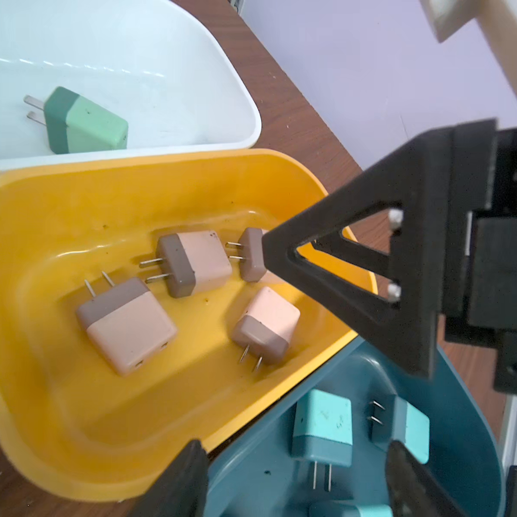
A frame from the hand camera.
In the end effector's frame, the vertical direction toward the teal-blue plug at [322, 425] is down.
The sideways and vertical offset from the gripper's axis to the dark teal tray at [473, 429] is 6.1 inches to the right and 5.1 inches down.
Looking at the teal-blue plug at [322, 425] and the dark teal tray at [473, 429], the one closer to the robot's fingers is the teal-blue plug.
